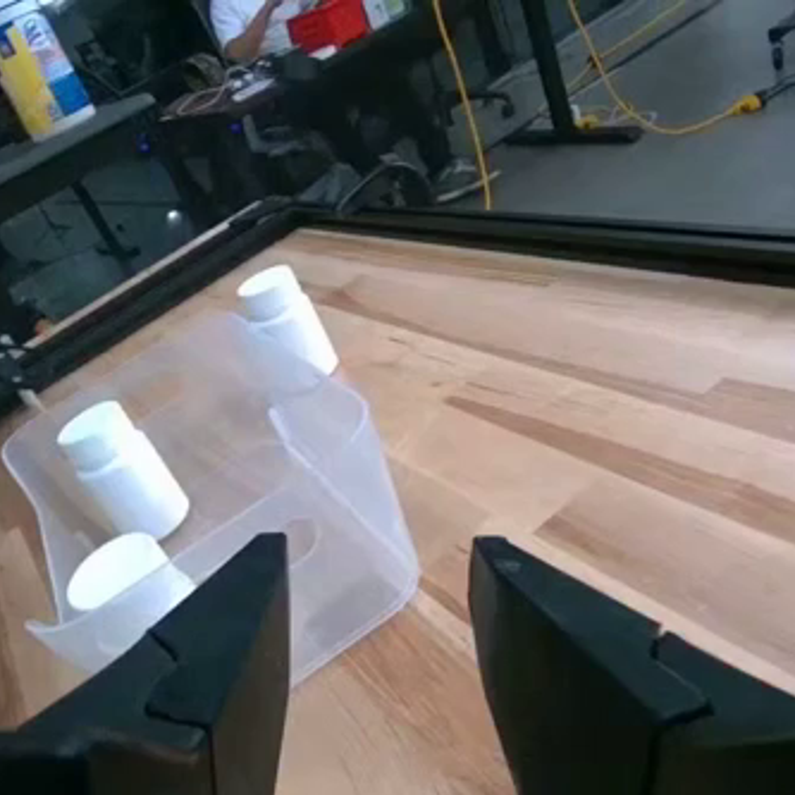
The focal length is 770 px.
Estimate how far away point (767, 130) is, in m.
2.578
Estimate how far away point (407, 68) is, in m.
2.587
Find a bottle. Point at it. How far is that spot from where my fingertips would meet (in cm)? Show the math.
Where the fingertips would meet: at (393, 559), depth ~ 10.9 cm
Bottle: at (125, 476), depth ~ 37.5 cm
Ahead = object depth - fingertip depth = 37.5 - 10.9 = 26.6 cm
Right of the fingertips ~ -10.5 cm
Down from the fingertips ~ 0.5 cm
Total distance = sqrt(ahead**2 + right**2 + down**2) = sqrt(26.6**2 + (-10.5)**2 + 0.5**2) = 28.6 cm
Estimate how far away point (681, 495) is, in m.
0.288
